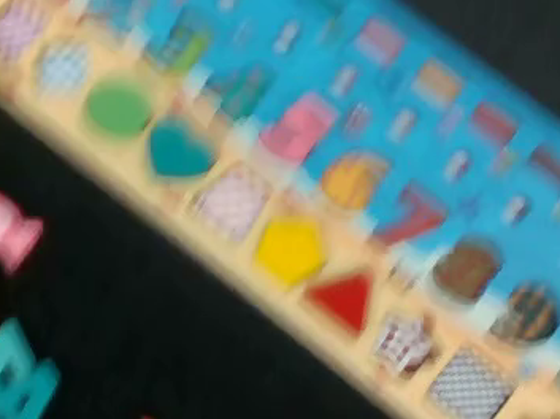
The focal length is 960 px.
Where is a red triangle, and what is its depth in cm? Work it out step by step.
Pixel: (343, 297)
Edge pixels: (331, 315), (363, 272)
Span in pixels = sqrt((363 - 331)^2 + (315 - 272)^2) = 54 px
True span: about 2.8 cm
Distance = focal length * true span / span in pixels = 960 * 2.8 / 54 = 49.8 cm
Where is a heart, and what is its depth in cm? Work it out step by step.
Pixel: (181, 154)
Edge pixels: (149, 147), (208, 147)
Span in pixels = 208 - 149 = 59 px
True span: about 3.1 cm
Distance = focal length * true span / span in pixels = 960 * 3.1 / 59 = 50.4 cm
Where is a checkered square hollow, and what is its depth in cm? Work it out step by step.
Pixel: (467, 388)
Edge pixels: (445, 368), (498, 411)
Span in pixels = sqrt((498 - 445)^2 + (411 - 368)^2) = 68 px
True span: about 3.3 cm
Distance = focal length * true span / span in pixels = 960 * 3.3 / 68 = 46.6 cm
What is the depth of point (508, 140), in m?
0.518
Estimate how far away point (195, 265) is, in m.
0.485
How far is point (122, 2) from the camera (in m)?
0.515
